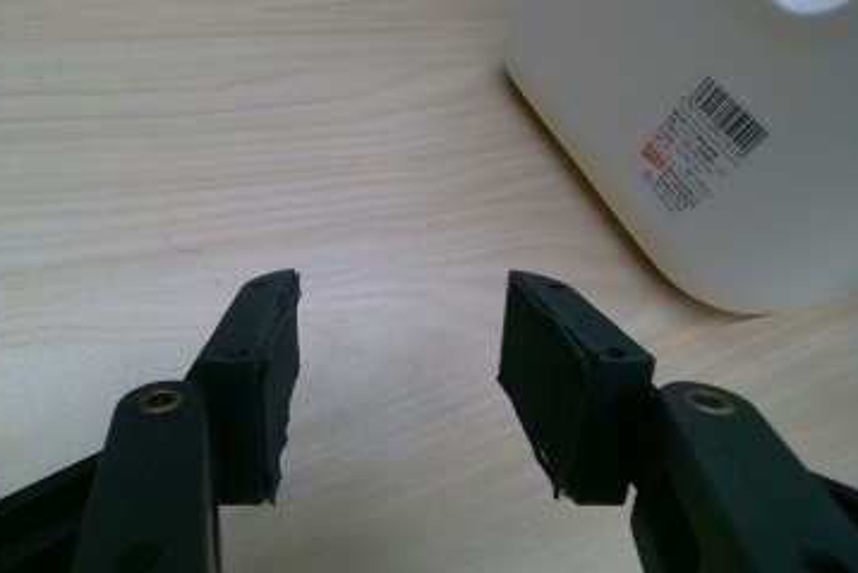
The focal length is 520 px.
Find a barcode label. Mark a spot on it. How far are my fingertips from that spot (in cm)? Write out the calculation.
Where the fingertips would meet: at (406, 317), depth ≈ 11.2 cm
Barcode label: at (710, 101), depth ≈ 14.6 cm
Ahead = object depth − fingertip depth = 14.6 − 11.2 = 3.4 cm
Right of the fingertips ≈ 8.9 cm
Down from the fingertips ≈ -5.9 cm
Total distance = √(ahead² + right² + down²) = √(3.4² + 8.9² + (-5.9)²) = 11.2 cm
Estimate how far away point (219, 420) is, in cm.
7.5
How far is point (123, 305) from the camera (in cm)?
14.7
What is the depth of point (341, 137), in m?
0.202
